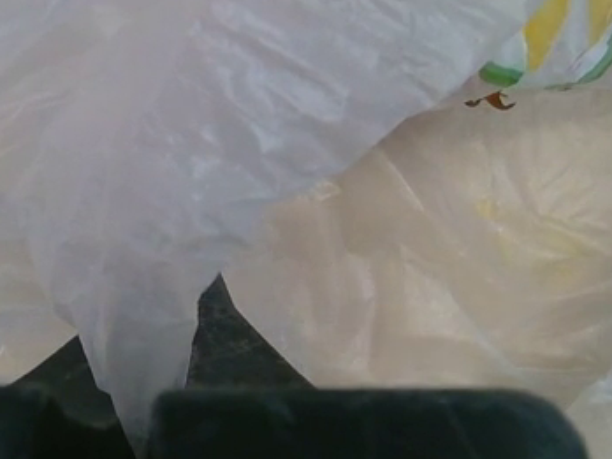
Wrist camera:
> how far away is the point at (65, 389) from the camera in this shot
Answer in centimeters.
7.5 cm, roughly.
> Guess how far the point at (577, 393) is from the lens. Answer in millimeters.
It's 305 mm away.
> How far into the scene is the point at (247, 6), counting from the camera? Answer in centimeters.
Close to 24.3 cm.
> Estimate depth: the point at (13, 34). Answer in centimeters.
I'd estimate 22.3 cm.
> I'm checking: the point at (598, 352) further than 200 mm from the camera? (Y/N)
Y
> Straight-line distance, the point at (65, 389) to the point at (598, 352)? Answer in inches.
The distance is about 10.7 in.
